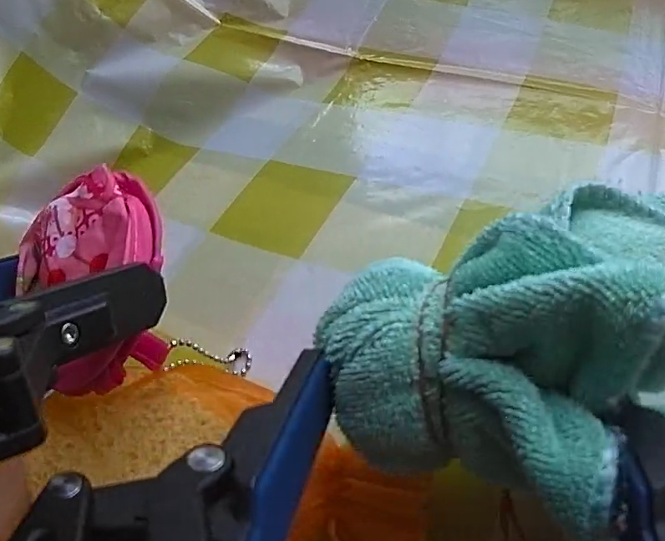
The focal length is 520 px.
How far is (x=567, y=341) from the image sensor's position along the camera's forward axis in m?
0.09

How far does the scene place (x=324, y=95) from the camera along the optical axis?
305mm

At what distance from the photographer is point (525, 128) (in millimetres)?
243

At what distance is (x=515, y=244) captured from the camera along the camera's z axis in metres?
0.10

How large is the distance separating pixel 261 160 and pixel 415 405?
20.5cm

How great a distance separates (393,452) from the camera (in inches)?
4.27

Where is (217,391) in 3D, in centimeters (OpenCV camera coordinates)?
(-4.1, 4.2, 17.4)

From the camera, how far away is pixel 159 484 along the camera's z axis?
0.259ft

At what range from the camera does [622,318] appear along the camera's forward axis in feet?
0.26

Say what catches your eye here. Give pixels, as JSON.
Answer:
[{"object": "thread", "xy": [432, 353]}]

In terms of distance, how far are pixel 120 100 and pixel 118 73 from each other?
0.070 ft

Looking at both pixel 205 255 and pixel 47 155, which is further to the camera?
pixel 47 155

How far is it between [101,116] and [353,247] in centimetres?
21.4

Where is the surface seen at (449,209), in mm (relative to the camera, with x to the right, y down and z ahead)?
(51, -27, 221)

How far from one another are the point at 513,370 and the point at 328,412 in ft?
0.14

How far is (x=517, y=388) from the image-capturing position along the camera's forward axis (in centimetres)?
8.9

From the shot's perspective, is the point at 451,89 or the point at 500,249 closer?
the point at 500,249

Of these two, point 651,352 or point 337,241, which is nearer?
point 651,352
